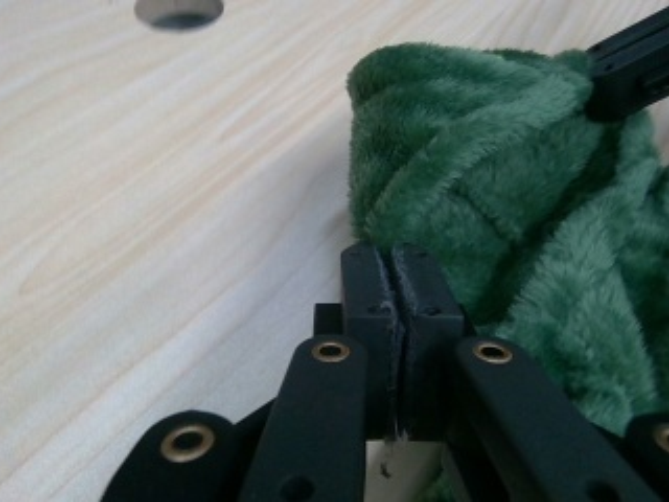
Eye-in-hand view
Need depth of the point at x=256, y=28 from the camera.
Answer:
0.261 m
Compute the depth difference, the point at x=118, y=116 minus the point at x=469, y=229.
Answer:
0.077 m
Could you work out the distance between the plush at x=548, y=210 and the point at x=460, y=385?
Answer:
0.106 m
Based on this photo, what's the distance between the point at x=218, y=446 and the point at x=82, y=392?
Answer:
0.116 m
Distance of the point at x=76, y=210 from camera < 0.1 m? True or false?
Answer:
False
